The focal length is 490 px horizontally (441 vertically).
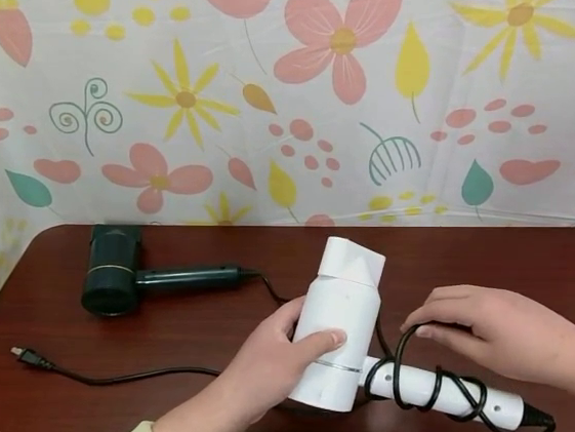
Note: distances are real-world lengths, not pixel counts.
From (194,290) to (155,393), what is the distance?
164 millimetres

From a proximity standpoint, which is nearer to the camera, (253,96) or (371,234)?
(253,96)

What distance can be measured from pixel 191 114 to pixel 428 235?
0.421 metres

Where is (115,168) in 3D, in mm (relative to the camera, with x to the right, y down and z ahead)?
(-240, -71, 693)

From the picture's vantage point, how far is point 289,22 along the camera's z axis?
528 mm

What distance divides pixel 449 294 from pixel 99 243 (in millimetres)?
476

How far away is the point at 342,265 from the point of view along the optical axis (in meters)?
0.415

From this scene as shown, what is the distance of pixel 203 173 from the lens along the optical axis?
2.263 ft

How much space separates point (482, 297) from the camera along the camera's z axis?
377 mm

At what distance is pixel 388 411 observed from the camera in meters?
0.506

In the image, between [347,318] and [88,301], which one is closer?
[347,318]

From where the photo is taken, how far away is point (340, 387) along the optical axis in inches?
15.18

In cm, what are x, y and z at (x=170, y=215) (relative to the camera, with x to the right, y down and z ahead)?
(-18.1, 0.1, 76.0)

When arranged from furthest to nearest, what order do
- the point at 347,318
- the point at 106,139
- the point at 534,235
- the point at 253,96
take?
the point at 534,235 → the point at 106,139 → the point at 253,96 → the point at 347,318

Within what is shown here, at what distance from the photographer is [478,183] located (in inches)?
26.69

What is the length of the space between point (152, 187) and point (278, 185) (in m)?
0.183

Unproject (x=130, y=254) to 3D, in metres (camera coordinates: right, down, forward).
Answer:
(-0.214, 0.060, 0.660)

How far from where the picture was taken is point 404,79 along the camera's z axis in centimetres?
57.5

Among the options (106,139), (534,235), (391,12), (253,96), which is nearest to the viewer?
(391,12)

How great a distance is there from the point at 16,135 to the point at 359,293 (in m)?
0.535

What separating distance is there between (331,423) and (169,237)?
1.386 ft

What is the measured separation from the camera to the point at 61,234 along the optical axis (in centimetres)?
78.1
